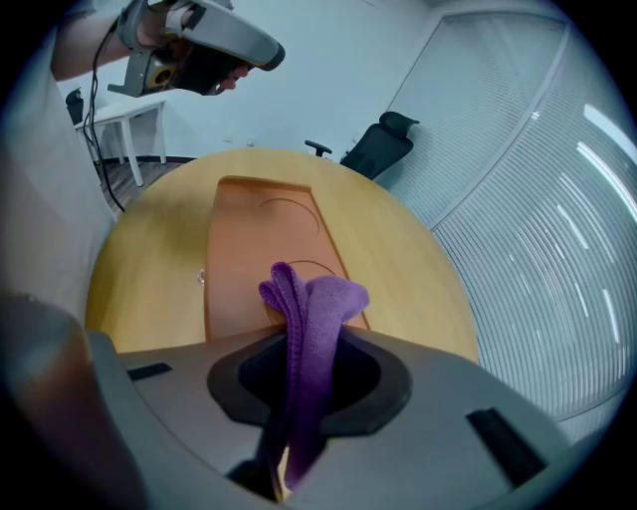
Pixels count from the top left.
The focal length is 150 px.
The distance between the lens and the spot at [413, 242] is 464 millimeters.
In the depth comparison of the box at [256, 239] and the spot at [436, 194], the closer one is the box at [256, 239].
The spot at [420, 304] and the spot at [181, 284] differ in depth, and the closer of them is the spot at [181, 284].
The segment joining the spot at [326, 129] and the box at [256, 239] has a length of 1749 millimeters.
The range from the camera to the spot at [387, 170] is 1065 millimeters.
